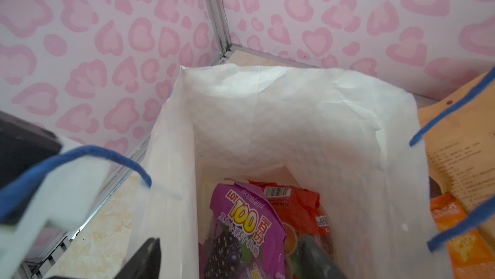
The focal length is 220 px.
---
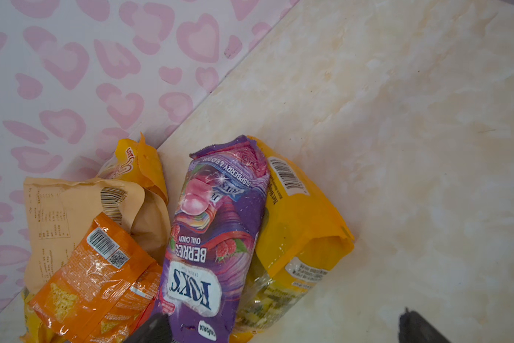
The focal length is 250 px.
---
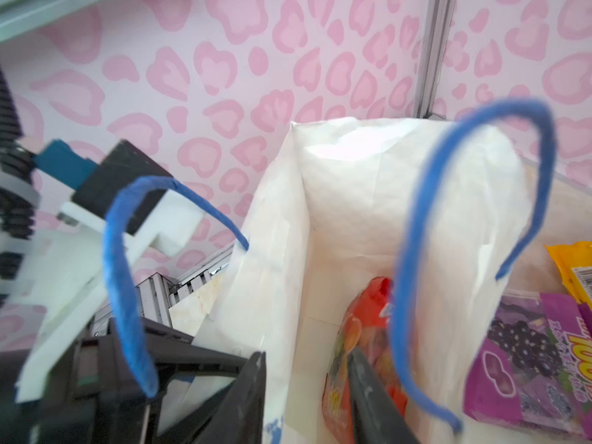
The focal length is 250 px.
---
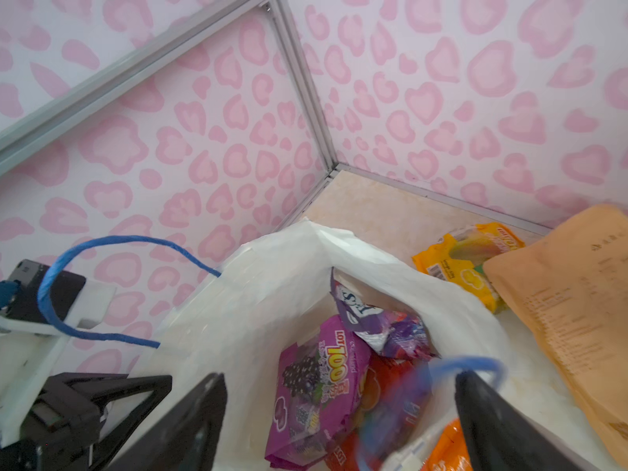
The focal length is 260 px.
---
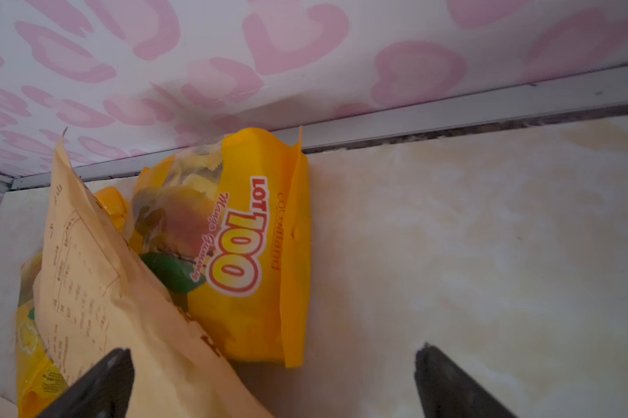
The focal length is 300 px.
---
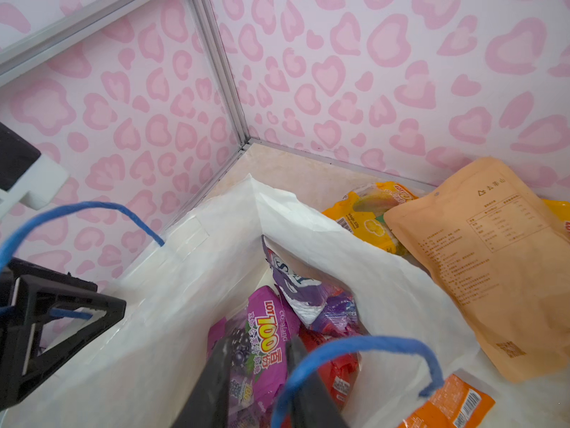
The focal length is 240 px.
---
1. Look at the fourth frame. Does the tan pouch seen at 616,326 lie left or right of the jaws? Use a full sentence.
Relative to the gripper, the tan pouch seen at 616,326 is on the right.
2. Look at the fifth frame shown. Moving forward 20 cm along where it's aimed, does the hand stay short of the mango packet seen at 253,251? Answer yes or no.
no
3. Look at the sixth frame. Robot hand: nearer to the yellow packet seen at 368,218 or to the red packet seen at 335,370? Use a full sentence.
The hand is nearer to either the yellow packet seen at 368,218 or the red packet seen at 335,370, and that one is the red packet.
